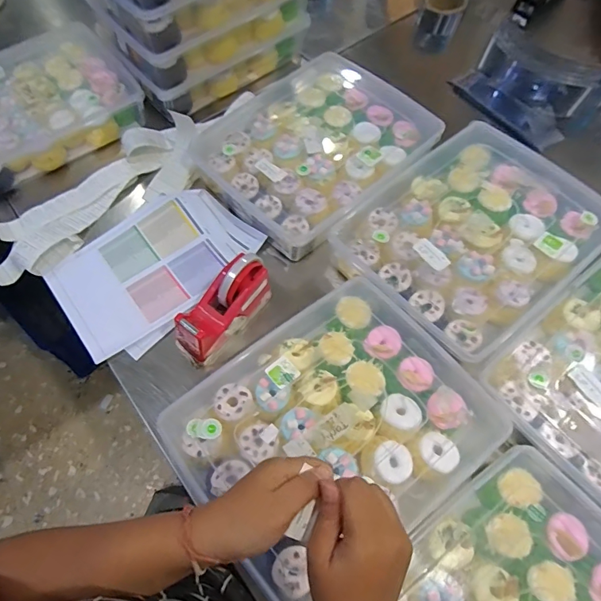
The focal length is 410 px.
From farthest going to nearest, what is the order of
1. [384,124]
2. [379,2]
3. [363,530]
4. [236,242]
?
[379,2] → [384,124] → [236,242] → [363,530]

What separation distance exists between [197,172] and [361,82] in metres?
0.363

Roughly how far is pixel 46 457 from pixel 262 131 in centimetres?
114.3

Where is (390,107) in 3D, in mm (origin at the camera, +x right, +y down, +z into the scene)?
(154, -347, 831)

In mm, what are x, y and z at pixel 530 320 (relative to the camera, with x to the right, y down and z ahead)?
(303, 34, 605)

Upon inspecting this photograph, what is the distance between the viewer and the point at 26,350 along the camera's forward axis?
4.305 ft

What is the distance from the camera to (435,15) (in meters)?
1.023

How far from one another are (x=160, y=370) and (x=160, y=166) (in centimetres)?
39.8

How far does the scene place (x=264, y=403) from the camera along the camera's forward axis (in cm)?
52.3

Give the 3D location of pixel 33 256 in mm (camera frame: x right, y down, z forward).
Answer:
(-442, -70, 624)

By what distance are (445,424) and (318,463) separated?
11.66 inches

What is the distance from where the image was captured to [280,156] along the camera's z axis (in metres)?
0.747

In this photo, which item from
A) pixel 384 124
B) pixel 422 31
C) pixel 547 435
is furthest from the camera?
pixel 422 31

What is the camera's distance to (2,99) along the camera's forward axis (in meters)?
0.765

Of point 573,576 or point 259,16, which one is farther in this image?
point 259,16

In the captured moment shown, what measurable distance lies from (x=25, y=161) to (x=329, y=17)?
85.1 cm

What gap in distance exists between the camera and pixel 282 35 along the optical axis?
907 millimetres

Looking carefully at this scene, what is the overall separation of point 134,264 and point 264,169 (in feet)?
0.880

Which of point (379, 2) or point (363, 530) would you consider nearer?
point (363, 530)

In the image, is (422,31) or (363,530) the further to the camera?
(422,31)

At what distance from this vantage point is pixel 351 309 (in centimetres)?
60.7

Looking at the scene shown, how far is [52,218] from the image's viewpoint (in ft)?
2.267

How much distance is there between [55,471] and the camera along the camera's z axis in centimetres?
112.8
